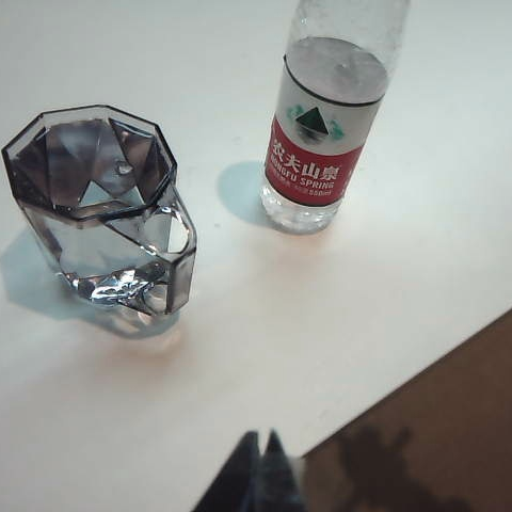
<question>Give the lateral move that would center the gripper on the bottle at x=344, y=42. Use a full sentence.</question>
<answer>The lateral move that lines the hand up with the bottle is 0.026 meters to the right.</answer>
<question>Quick check: fingertips to the bottle, along the approach axis, how far? Use a full sentence.</question>
<answer>The forward distance from the fingertips along the tool axis to the bottle is 0.222 meters.</answer>
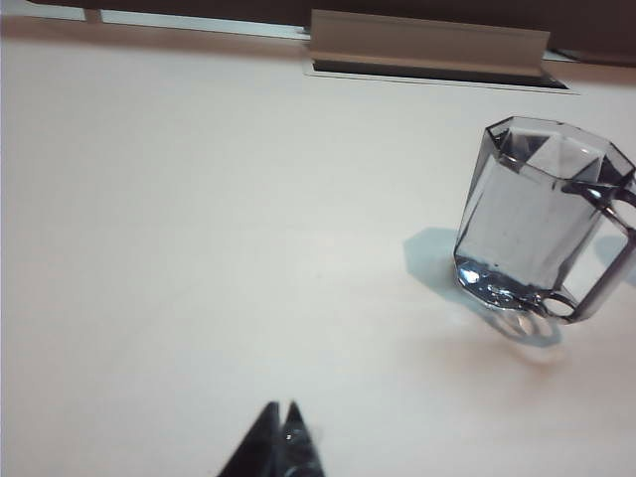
<question>Give the lateral move that would center the gripper on the smoky-grey faceted mug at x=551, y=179. Use a full sentence.</question>
<answer>The lateral move that lines the hand up with the smoky-grey faceted mug is 0.120 meters to the right.</answer>
<question>Quick check: fingertips to the smoky-grey faceted mug, along the approach axis, how far? Use a full sentence.</question>
<answer>The forward distance from the fingertips along the tool axis to the smoky-grey faceted mug is 0.148 meters.</answer>
